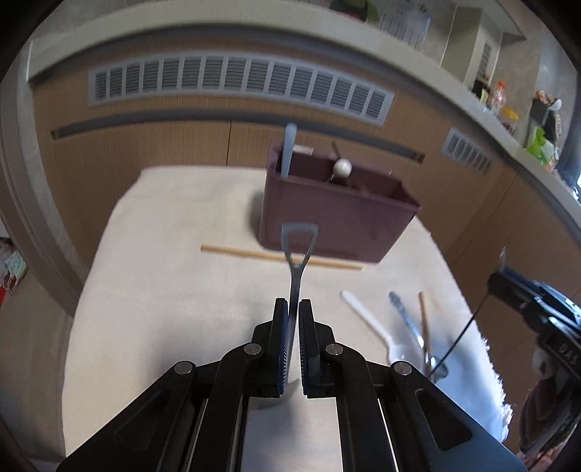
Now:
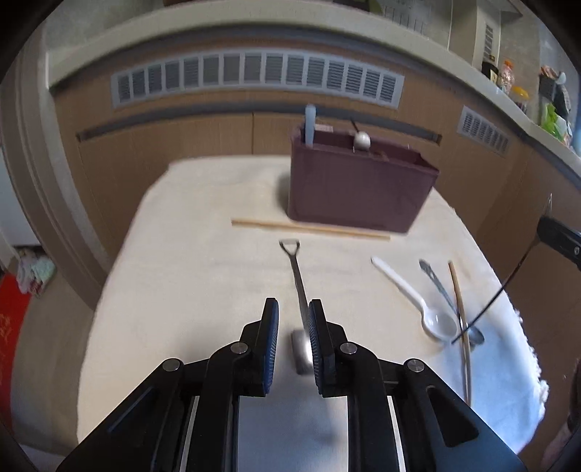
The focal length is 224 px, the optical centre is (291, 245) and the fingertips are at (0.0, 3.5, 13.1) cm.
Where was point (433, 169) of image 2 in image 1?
[414, 204]
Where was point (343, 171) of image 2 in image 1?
[319, 205]
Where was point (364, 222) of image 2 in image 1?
[336, 251]
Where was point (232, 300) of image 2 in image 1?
[201, 338]
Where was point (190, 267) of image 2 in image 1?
[159, 298]
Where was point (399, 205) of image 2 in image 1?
[374, 230]
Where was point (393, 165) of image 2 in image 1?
[372, 201]
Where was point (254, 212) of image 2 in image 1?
[224, 236]
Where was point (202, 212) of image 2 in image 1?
[172, 234]
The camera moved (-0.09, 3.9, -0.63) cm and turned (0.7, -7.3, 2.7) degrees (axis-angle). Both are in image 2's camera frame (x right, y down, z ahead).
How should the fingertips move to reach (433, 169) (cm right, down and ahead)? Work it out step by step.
Same point in image 1: (414, 204)
Lens distortion: too large to triangulate
Estimated depth ≈ 23.3 cm
Right of the camera ≈ 18.4 cm
Down from the camera ≈ -9.8 cm
From the fingertips = (right, down, depth) − fingertips = (18.4, -9.8, 23.3) − (0.0, 3.5, 13.1) = (18.4, -13.3, 10.2) cm
Would the fingertips close on that exact spot? no
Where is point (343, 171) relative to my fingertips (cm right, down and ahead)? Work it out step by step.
Same point in image 1: (319, 205)
Lens distortion: too large to triangulate
Estimated depth ≈ 22.6 cm
Right of the camera ≈ 5.6 cm
Down from the camera ≈ -7.9 cm
From the fingertips = (right, down, depth) − fingertips = (5.6, -7.9, 22.6) − (0.0, 3.5, 13.1) = (5.6, -11.4, 9.5) cm
Would the fingertips close on that exact spot? no
